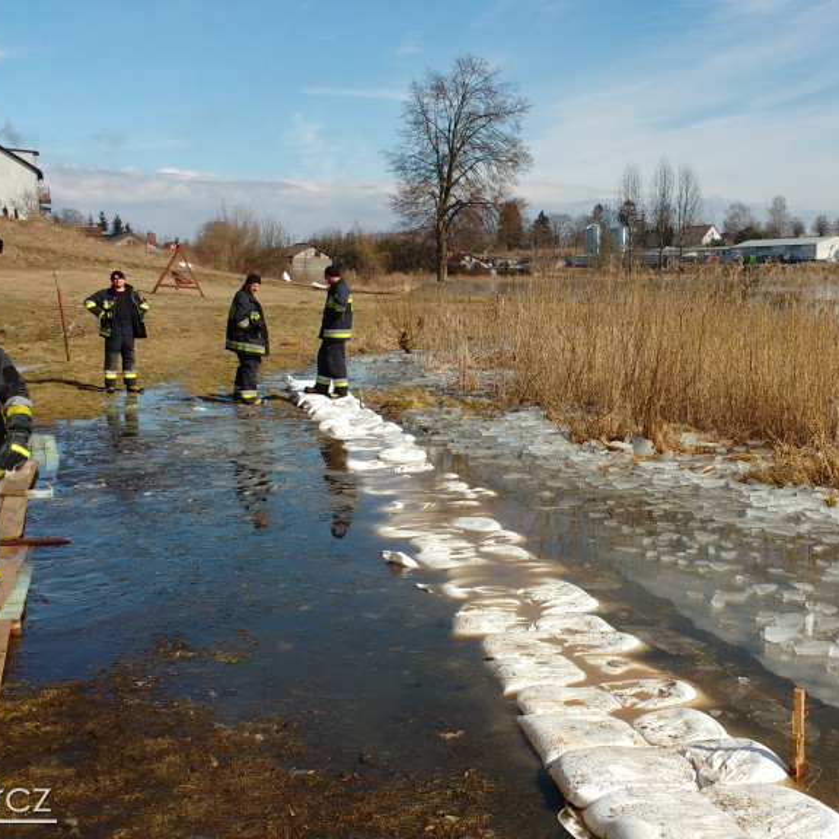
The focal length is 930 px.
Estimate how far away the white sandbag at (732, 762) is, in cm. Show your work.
Endpoints: (678, 748), (787, 777)
Actual size ~ 40.6 cm
Apparent size = sqrt((787 - 678)**2 + (777 - 748)**2) = 113 px
Depth = focal length * actual size / apparent size = 930 * 40.6 / 113 = 334.1 cm
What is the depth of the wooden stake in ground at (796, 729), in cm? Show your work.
Endpoints: (798, 687), (797, 781)
Actual size ~ 33.6 cm
Apparent size = sqrt((798 - 797)**2 + (781 - 687)**2) = 94 px
Depth = focal length * actual size / apparent size = 930 * 33.6 / 94 = 332.4 cm
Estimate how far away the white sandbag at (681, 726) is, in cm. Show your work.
Endpoints: (633, 722), (729, 736)
Actual size ~ 38.5 cm
Apparent size = sqrt((729 - 633)**2 + (736 - 722)**2) = 97 px
Depth = focal length * actual size / apparent size = 930 * 38.5 / 97 = 369.1 cm
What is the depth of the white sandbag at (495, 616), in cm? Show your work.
Endpoints: (453, 631), (526, 617)
Actual size ~ 39.6 cm
Apparent size = sqrt((526 - 453)**2 + (631 - 617)**2) = 74 px
Depth = focal length * actual size / apparent size = 930 * 39.6 / 74 = 497.7 cm
